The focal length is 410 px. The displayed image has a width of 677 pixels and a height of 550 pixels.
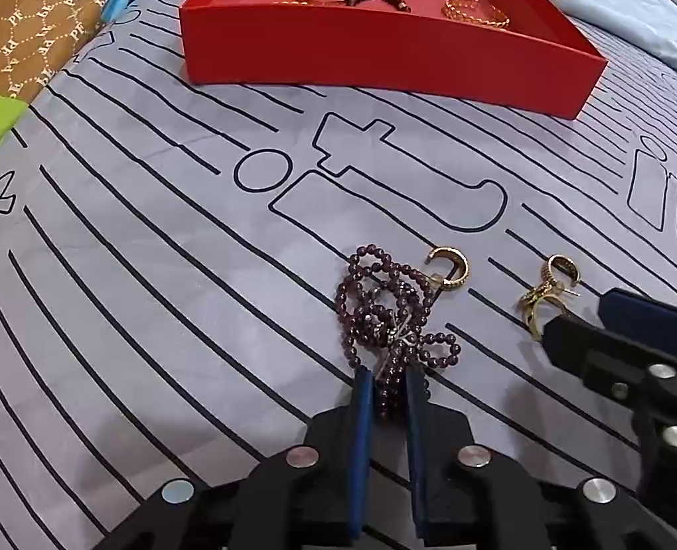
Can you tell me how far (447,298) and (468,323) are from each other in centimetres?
1.2

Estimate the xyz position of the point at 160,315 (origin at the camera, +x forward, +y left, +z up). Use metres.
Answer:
(0.133, 0.063, -0.014)

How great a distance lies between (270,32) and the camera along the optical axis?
176 millimetres

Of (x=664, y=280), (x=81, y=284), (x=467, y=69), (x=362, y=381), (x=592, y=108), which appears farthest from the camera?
(x=592, y=108)

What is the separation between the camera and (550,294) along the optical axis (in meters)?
0.149

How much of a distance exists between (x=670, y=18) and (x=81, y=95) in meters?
0.850

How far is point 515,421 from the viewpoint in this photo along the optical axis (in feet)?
0.403

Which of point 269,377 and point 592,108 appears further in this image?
point 592,108

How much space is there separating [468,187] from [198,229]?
0.118 metres

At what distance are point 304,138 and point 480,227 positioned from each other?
3.55 inches

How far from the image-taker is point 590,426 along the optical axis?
122 millimetres

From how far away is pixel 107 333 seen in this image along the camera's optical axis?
0.128 metres

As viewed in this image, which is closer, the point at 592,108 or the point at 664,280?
the point at 664,280

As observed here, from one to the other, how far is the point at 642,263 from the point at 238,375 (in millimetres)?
190

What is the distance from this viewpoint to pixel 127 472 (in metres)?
0.106

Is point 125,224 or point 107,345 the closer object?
point 107,345

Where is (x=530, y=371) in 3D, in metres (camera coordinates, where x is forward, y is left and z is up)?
(0.133, -0.069, -0.035)

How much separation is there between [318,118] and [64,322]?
147 mm

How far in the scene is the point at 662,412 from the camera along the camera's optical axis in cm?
7.2

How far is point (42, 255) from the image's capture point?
0.459ft

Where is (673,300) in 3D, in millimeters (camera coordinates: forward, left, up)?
(152, -165, -13)

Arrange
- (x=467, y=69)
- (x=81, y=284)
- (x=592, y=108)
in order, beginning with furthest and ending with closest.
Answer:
(x=592, y=108), (x=467, y=69), (x=81, y=284)

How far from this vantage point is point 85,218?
0.151 metres
